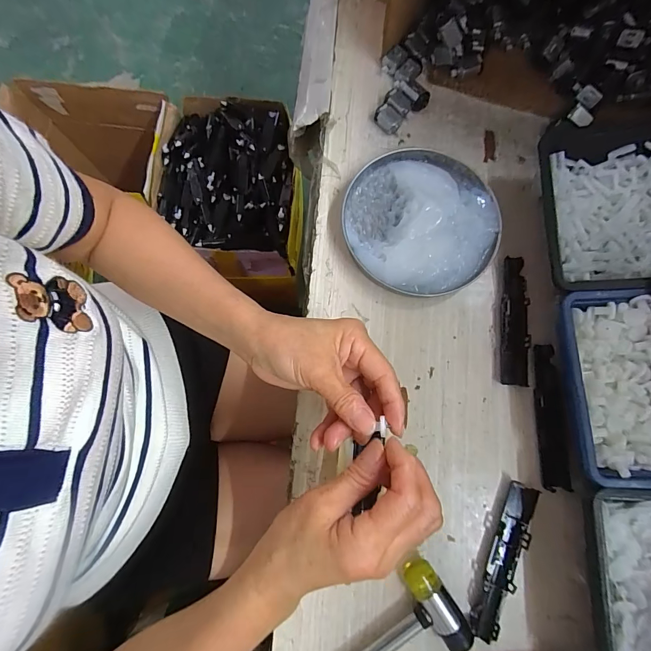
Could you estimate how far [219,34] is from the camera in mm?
1223

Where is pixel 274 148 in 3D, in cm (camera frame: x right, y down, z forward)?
(-9.4, -32.8, 68.1)

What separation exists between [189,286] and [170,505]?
0.896 feet

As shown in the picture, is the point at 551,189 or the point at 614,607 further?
the point at 551,189

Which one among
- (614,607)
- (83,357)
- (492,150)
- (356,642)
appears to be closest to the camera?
(83,357)

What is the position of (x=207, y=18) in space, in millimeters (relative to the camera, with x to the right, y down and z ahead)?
(-398, -1035, 1238)

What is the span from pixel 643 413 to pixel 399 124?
1.078ft

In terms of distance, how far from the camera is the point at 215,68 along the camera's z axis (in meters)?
1.22

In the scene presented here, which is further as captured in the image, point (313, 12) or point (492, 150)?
point (313, 12)

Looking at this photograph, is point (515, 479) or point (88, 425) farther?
point (515, 479)

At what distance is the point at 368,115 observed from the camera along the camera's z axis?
14.93 inches

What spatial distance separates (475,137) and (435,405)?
0.28m

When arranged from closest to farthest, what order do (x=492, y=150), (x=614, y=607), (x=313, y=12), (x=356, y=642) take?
(x=614, y=607), (x=356, y=642), (x=492, y=150), (x=313, y=12)

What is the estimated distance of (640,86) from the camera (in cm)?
36.2

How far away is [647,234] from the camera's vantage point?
32.3 centimetres

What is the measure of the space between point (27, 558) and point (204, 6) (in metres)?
1.63

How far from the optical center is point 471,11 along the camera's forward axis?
383mm

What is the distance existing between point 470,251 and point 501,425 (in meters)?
0.16

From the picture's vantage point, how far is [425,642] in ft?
0.95

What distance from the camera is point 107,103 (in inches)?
28.76

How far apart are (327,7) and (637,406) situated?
0.50m

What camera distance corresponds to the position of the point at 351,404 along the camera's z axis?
0.24 meters

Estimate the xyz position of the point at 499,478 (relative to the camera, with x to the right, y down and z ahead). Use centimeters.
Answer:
(14.8, 13.0, 31.2)
